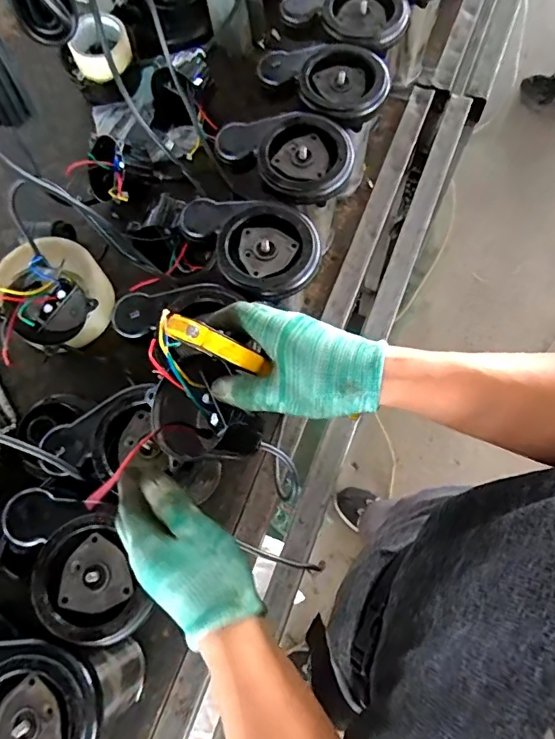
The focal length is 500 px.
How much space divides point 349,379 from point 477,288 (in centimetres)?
137.2

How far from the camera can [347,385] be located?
0.367 meters

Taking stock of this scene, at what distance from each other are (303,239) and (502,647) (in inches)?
16.85

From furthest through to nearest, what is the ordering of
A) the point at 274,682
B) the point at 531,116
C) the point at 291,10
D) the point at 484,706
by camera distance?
the point at 531,116 → the point at 291,10 → the point at 274,682 → the point at 484,706

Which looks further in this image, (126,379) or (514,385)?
(126,379)

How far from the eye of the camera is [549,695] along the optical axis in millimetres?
226

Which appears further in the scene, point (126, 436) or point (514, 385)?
point (126, 436)

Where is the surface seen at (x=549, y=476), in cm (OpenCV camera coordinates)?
(20.2, 8.0, 37.2)

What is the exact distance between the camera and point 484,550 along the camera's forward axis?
33.9 centimetres

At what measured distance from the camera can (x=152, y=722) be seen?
585mm

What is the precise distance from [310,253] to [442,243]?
1145mm

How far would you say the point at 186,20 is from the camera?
33.65 inches

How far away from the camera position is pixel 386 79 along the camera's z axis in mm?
636

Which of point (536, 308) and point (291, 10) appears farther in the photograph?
point (536, 308)

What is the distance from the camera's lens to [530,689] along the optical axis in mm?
237

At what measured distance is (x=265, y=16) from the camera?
847 mm

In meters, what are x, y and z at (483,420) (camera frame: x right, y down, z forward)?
(0.157, 0.039, 0.383)

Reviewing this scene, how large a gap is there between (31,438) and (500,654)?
21.61 inches

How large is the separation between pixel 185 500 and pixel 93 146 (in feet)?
1.965

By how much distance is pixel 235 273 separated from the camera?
550 millimetres

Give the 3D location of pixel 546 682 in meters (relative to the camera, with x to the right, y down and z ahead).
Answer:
(0.125, 0.145, 0.232)

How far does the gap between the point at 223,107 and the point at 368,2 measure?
1.064 ft

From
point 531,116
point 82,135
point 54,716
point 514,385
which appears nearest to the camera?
point 514,385
